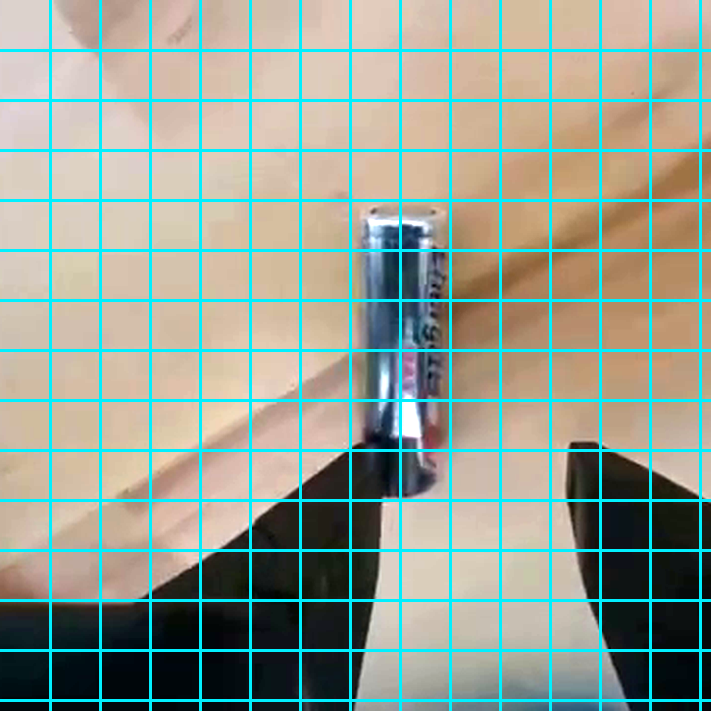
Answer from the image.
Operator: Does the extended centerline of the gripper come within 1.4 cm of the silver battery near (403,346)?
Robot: nope
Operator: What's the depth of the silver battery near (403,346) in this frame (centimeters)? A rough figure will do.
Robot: 10 cm
